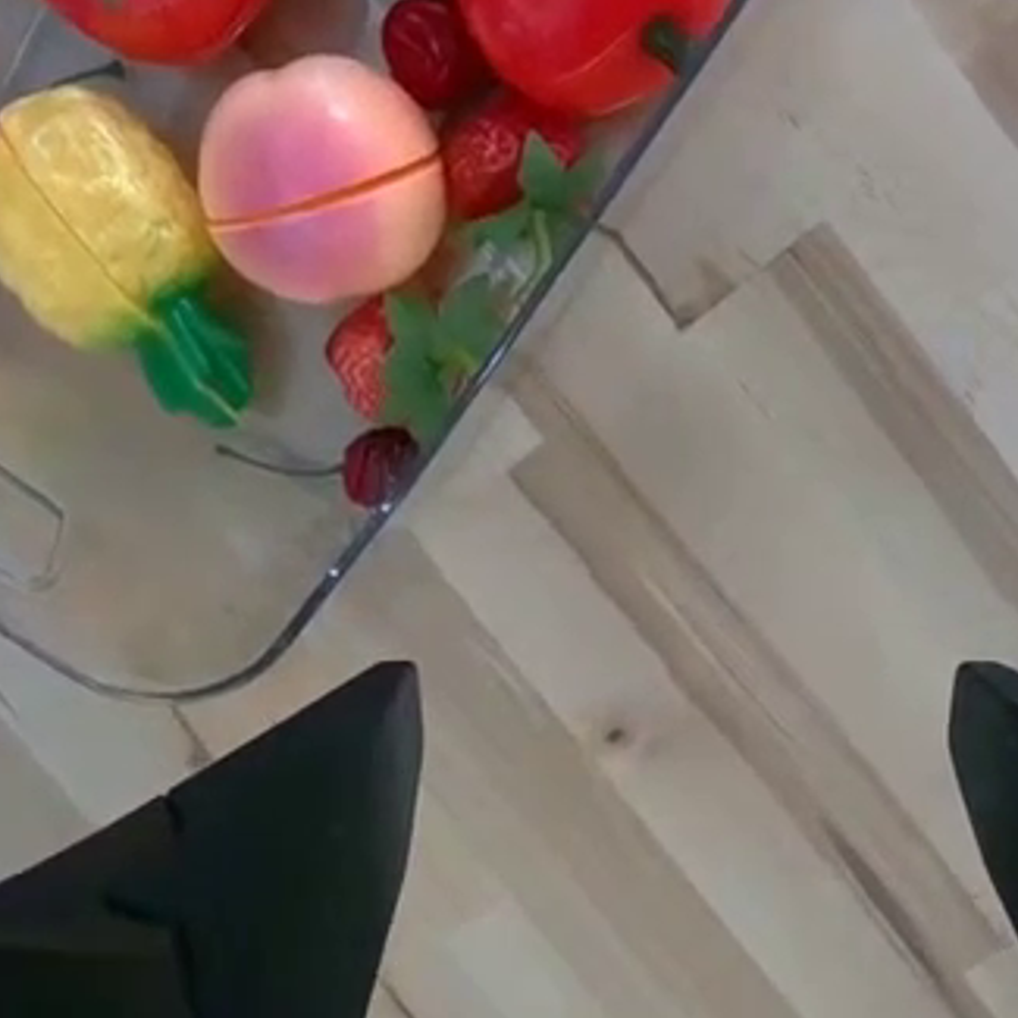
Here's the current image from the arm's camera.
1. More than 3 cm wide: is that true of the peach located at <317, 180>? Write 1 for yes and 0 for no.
1
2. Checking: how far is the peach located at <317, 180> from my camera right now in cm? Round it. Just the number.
21
